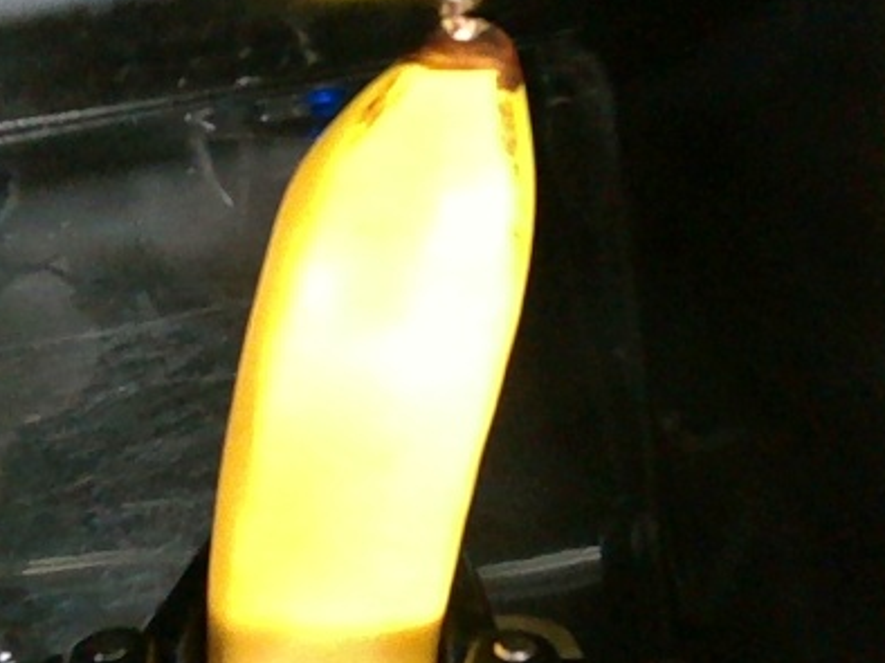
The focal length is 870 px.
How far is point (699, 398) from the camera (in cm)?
15.5
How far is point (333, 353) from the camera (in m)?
0.100
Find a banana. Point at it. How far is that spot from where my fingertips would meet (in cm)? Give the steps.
Where the fingertips would meet: pixel (332, 610), depth ≈ 16.4 cm
Banana: pixel (369, 342), depth ≈ 10.0 cm
Ahead = object depth - fingertip depth = 10.0 - 16.4 = -6.4 cm
Right of the fingertips ≈ 0.8 cm
Down from the fingertips ≈ -5.5 cm
Total distance = √(ahead² + right² + down²) = √((-6.4)² + 0.8² + (-5.5)²) = 8.5 cm
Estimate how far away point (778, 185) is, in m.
0.136
